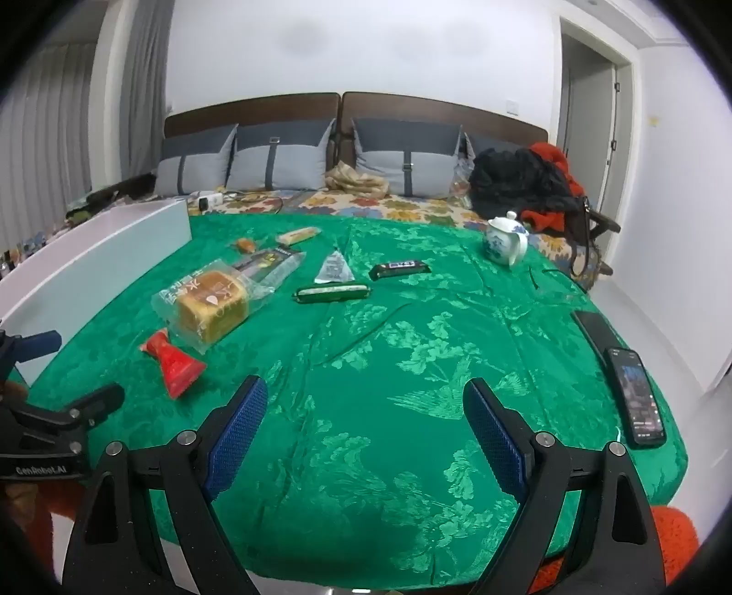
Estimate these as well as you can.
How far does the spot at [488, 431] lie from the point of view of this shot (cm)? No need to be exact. About 8 cm.
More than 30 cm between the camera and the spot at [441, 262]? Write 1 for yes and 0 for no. 1
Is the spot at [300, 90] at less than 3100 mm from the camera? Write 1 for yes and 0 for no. 1
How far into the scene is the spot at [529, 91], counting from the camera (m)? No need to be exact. About 1.16 m.
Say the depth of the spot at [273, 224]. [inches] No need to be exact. About 25 in.
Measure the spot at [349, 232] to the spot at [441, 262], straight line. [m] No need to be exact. About 0.22 m.
